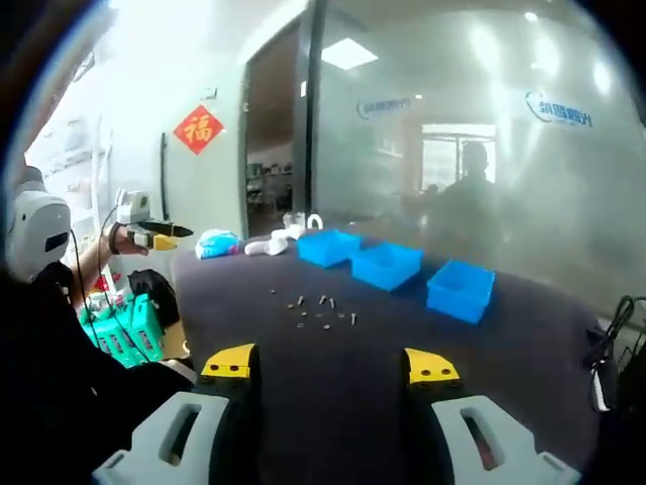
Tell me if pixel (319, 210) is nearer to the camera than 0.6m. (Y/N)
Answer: N.
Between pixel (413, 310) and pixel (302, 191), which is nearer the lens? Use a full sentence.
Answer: Measured from the camera, the closer of pixel (302, 191) and pixel (413, 310) is pixel (413, 310).
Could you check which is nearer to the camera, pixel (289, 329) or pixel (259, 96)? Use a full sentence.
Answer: Between pixel (289, 329) and pixel (259, 96), the one closer to the camera is pixel (289, 329).
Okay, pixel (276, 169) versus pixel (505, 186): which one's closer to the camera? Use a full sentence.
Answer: Looking at pixel (276, 169) and pixel (505, 186), what sits nearer the lens is pixel (505, 186).
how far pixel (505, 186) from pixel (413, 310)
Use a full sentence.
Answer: The real-world distance between pixel (505, 186) and pixel (413, 310) is approximately 0.460m.
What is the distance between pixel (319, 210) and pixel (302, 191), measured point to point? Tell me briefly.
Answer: Straight-line distance, pixel (319, 210) to pixel (302, 191): 0.131m.
